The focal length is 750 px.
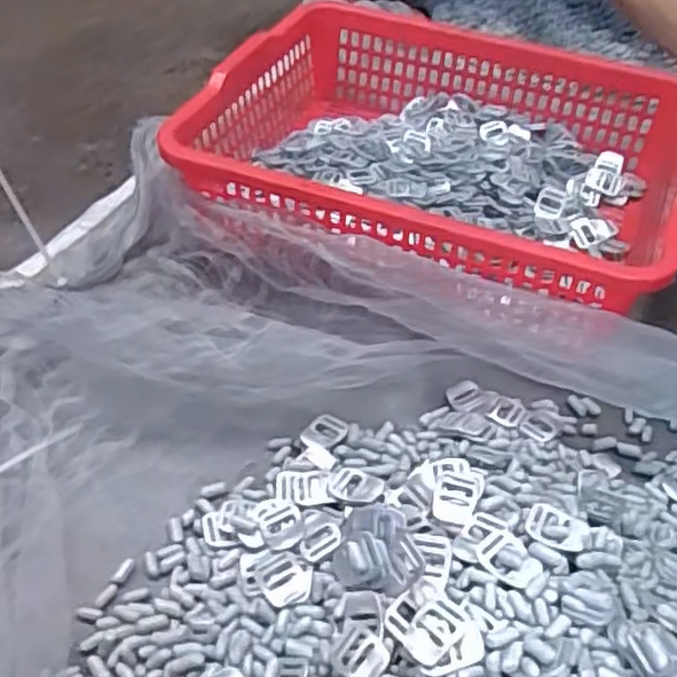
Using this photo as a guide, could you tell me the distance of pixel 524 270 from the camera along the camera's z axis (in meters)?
0.64

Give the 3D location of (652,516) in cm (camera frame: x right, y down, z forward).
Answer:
(23.6, 13.3, 55.1)

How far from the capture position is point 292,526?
524 millimetres

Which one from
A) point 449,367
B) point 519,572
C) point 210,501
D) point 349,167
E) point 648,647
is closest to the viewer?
point 648,647

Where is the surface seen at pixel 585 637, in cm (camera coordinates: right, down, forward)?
(14.2, 17.2, 42.1)

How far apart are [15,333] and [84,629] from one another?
0.764 feet

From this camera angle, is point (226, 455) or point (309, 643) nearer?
point (309, 643)

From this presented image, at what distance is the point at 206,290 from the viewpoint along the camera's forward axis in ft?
2.35

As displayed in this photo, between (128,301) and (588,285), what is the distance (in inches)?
15.06

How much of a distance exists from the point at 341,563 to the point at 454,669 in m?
0.10

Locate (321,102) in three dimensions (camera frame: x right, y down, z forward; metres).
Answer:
(-0.022, -0.306, 0.987)

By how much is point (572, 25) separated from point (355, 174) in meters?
0.64

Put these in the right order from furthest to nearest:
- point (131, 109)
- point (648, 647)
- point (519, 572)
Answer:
point (131, 109)
point (519, 572)
point (648, 647)

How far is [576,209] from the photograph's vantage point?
82.7cm

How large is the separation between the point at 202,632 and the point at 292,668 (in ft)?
0.21

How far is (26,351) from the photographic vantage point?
0.59 meters

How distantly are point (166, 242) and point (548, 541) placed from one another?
18.68 inches

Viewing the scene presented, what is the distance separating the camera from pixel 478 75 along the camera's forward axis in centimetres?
91.1

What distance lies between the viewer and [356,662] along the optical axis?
44.4 centimetres

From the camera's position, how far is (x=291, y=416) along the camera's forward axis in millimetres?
619

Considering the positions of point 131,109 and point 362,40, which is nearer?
point 362,40

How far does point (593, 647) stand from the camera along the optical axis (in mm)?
419

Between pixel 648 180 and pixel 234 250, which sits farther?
pixel 648 180
